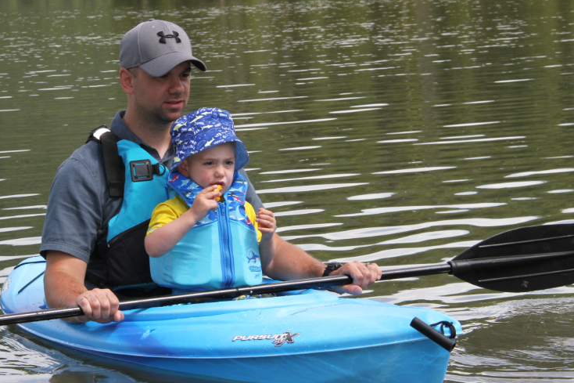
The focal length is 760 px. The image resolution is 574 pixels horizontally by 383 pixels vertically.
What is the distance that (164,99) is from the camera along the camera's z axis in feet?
12.2

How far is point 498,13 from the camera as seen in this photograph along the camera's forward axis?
861 inches

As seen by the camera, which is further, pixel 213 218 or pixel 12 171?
pixel 12 171

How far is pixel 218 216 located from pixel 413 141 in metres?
5.41

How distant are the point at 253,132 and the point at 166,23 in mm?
5624

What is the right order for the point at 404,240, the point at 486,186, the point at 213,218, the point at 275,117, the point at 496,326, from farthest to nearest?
the point at 275,117 > the point at 486,186 > the point at 404,240 > the point at 496,326 > the point at 213,218

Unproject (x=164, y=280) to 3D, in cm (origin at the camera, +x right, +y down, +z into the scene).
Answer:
(-59, 43, 362)

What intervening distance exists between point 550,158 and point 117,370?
17.0 feet

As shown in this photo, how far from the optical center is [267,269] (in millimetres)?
4055

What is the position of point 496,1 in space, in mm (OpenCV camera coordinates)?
(7007, -6378, 25606)

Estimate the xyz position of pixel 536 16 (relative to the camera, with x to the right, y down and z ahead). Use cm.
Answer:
(671, -473, 2066)

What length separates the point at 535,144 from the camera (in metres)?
8.15

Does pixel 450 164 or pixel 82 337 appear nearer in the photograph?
pixel 82 337

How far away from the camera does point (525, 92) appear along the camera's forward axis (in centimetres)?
1106

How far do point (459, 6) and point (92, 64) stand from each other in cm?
1333

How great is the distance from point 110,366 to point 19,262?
1613 millimetres

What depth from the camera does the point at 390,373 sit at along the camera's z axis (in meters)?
3.33

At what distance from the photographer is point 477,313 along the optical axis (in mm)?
4454

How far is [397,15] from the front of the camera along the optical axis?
23.7 metres

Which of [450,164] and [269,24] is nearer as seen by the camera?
[450,164]

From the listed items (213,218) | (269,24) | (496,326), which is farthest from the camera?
(269,24)

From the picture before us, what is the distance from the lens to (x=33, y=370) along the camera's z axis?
4028mm

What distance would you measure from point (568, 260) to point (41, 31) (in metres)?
23.4
